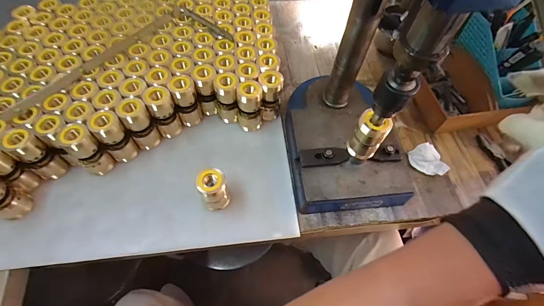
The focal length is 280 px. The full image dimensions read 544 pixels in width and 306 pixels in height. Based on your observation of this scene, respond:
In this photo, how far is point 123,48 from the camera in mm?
486

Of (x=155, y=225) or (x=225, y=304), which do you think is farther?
(x=225, y=304)

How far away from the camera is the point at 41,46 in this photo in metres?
0.488

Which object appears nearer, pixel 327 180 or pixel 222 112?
pixel 327 180

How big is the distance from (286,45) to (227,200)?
15.57 inches

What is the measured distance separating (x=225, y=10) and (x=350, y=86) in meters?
0.292

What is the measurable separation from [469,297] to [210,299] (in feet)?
3.219

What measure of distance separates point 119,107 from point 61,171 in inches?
6.03

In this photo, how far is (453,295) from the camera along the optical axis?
207 millimetres

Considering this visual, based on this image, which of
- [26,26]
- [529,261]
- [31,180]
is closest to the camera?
[529,261]

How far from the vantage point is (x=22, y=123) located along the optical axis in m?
0.411

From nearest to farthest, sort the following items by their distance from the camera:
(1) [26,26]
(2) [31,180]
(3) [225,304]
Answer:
(2) [31,180] < (1) [26,26] < (3) [225,304]

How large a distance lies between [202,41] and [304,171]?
11.73 inches

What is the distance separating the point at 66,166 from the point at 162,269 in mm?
700

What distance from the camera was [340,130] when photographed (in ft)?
1.574

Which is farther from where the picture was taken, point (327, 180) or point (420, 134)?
point (420, 134)

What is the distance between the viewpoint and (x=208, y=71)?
46.8 cm

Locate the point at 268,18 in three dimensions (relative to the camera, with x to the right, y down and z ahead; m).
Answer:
(-0.006, -0.263, 0.556)

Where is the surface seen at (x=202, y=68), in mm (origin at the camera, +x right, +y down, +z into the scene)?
(-114, -139, 466)

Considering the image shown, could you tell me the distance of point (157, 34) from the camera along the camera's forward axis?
20.22 inches

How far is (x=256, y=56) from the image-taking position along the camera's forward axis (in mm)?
500

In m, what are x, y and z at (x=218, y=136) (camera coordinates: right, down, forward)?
(-0.097, -0.031, 0.515)

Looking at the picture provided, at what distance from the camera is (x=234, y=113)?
52.4cm
